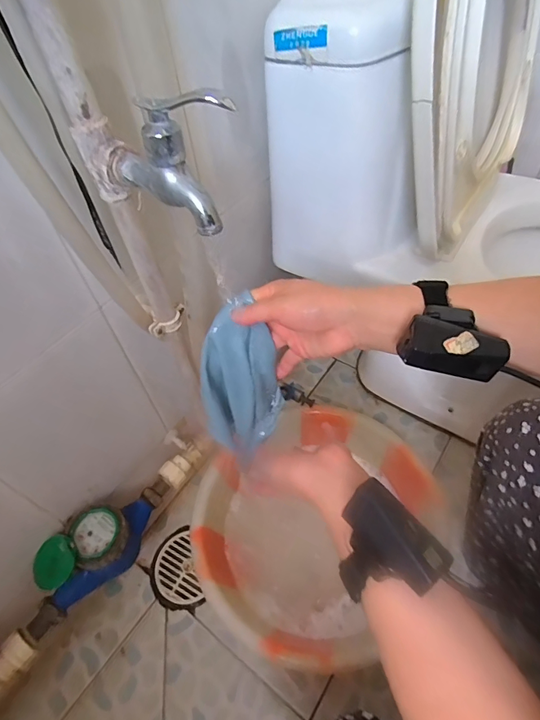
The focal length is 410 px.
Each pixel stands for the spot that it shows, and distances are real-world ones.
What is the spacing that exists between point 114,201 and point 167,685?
703mm

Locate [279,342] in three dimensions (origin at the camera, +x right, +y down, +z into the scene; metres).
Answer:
(0.009, -0.017, 0.393)

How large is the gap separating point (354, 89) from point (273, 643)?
70.6 centimetres

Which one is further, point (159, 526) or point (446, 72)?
point (159, 526)

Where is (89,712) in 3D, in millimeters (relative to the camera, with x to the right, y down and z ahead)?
(-274, 534, 618)

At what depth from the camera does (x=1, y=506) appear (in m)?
0.479

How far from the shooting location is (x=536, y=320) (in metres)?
0.299

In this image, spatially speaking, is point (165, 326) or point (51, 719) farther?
point (51, 719)

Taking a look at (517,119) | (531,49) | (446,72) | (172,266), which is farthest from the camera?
(517,119)

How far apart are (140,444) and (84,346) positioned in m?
0.230

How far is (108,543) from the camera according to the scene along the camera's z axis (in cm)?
56.6

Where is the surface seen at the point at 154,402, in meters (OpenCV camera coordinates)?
(-0.180, 0.066, 0.630)

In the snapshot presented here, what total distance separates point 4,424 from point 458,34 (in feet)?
1.962

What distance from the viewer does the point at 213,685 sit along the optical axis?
0.625 m

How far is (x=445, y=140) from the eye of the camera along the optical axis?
433 mm

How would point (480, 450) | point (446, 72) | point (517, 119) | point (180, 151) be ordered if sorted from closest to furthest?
1. point (180, 151)
2. point (446, 72)
3. point (480, 450)
4. point (517, 119)

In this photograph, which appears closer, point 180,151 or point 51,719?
point 180,151

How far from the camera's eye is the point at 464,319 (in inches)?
11.43

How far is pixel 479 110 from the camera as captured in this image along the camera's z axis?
0.644 m

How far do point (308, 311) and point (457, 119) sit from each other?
11.49 inches

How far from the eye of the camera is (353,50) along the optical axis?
0.447 m

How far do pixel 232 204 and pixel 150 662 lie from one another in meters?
0.731

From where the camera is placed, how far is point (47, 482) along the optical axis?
20.84 inches
